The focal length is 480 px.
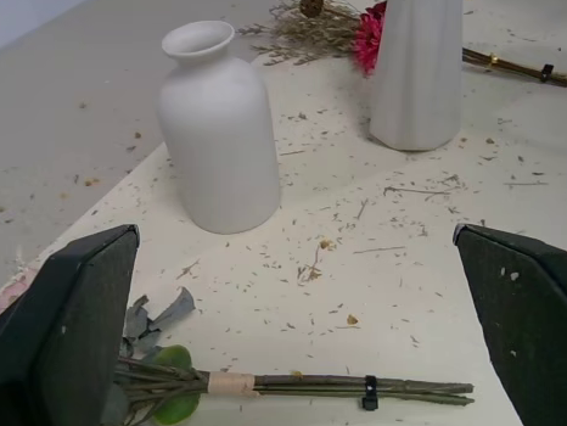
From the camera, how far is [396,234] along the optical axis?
333 mm

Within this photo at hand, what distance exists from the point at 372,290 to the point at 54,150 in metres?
0.33

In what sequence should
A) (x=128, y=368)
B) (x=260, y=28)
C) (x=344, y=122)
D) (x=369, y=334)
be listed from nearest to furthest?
(x=128, y=368) → (x=369, y=334) → (x=344, y=122) → (x=260, y=28)

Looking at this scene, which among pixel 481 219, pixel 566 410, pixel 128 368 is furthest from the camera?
pixel 481 219

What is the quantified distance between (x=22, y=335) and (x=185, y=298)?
24.0 cm

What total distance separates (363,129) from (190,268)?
0.20 meters

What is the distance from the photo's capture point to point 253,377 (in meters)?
0.25

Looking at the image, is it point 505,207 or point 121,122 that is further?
point 121,122

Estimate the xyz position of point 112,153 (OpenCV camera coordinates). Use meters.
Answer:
(-0.158, -0.054, 0.431)

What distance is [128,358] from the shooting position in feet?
0.82

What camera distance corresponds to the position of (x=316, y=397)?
0.841 ft

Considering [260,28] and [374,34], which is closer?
[374,34]

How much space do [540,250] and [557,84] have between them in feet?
1.41

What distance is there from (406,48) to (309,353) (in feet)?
0.72

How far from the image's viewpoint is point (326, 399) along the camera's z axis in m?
0.26

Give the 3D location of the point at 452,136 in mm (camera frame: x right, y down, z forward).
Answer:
(135, -61, 392)

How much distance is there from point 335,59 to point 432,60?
7.62 inches

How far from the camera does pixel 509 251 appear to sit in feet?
0.28

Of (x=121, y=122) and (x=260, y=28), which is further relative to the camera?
(x=260, y=28)

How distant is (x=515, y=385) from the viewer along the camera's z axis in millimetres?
86

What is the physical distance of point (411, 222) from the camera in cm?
33.9

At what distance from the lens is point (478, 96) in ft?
1.45

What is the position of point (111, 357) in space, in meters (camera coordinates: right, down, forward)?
(-0.031, 0.026, 0.083)
